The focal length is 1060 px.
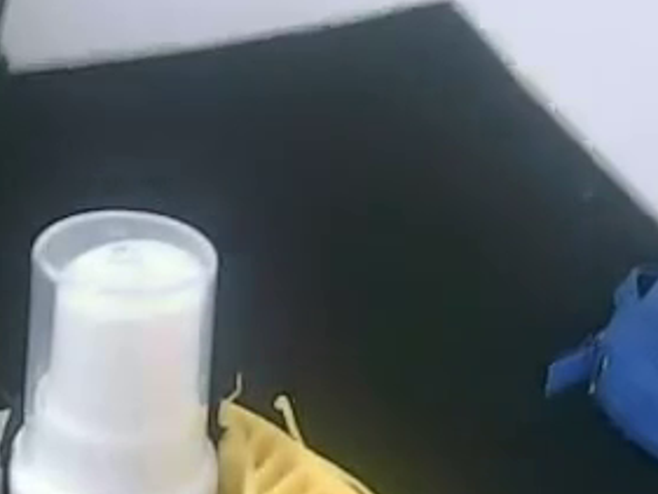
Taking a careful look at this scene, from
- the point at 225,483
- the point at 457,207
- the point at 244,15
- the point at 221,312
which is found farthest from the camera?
the point at 244,15

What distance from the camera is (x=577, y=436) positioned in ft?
1.90

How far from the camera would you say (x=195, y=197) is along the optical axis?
587 mm

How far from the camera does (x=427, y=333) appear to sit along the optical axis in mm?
587

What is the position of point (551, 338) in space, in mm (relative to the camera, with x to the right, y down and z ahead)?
(121, 51, 620)

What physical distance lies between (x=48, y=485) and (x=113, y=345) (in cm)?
1.9

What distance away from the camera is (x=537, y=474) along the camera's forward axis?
0.55 meters

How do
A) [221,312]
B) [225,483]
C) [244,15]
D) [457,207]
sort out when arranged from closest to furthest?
[225,483]
[221,312]
[457,207]
[244,15]

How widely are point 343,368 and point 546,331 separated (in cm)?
13.6

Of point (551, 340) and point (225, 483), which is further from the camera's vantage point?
point (551, 340)

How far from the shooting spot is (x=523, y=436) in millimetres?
565

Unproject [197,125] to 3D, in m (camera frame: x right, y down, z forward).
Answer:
(-0.077, -0.072, 0.626)

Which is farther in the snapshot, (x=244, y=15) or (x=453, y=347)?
(x=244, y=15)

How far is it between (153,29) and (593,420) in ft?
2.47

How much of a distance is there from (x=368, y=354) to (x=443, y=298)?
0.07 metres

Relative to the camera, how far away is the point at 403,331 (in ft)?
1.91

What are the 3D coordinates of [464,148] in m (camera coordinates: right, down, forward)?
(0.085, -0.063, 0.705)

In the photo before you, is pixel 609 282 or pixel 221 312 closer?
pixel 221 312

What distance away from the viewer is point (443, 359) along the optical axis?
1.898 ft

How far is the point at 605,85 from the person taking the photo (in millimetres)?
745

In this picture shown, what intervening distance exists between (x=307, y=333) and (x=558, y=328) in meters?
0.15

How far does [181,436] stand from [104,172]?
0.47 meters

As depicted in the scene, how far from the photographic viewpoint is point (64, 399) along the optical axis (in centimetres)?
11.1
